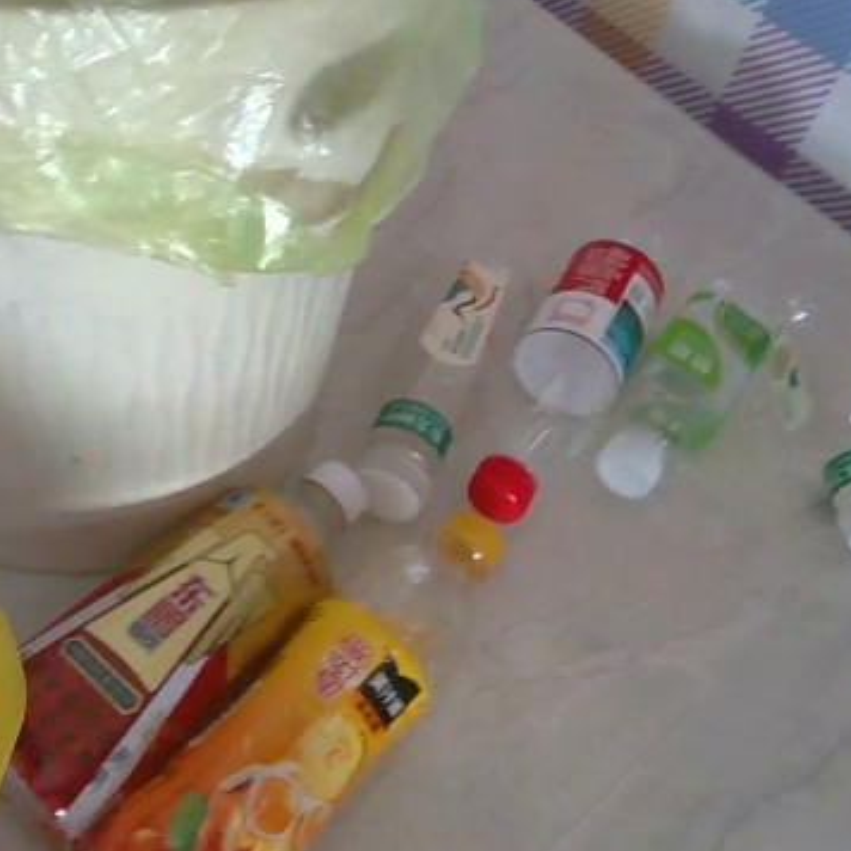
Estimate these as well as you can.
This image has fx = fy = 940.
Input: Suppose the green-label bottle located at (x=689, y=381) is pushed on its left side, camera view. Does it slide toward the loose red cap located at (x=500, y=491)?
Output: No
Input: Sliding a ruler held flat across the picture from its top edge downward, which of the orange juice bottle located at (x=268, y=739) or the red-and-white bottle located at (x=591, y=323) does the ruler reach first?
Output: The red-and-white bottle
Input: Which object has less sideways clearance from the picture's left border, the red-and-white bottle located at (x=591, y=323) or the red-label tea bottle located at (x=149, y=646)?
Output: The red-label tea bottle
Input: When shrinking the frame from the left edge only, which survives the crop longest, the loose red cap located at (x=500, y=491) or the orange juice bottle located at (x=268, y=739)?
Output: The loose red cap
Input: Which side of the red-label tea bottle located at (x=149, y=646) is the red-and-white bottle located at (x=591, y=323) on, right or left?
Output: Right
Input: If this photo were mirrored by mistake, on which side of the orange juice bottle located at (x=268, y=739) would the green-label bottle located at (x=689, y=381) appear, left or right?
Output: Left
